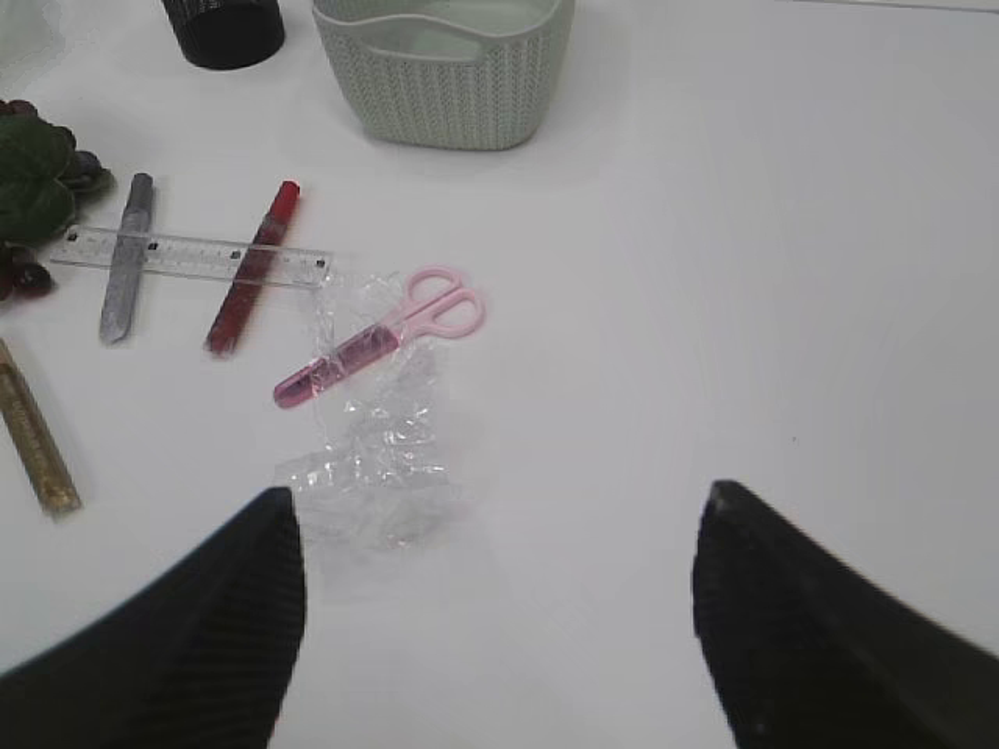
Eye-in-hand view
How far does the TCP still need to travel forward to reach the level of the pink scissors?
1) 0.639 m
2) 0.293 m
2)

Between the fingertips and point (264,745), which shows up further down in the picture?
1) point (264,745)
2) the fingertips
1)

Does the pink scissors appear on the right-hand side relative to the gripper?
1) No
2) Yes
1)

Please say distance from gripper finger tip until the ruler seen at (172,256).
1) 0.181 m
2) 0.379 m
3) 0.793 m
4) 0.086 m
2)

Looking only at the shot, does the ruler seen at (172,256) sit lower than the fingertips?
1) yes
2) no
2)

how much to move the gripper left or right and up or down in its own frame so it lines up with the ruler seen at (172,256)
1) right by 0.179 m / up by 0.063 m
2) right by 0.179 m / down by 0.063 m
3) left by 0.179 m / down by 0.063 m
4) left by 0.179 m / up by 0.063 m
3)

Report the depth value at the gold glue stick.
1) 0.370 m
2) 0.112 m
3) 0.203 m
1)

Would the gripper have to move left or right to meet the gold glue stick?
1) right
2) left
2)

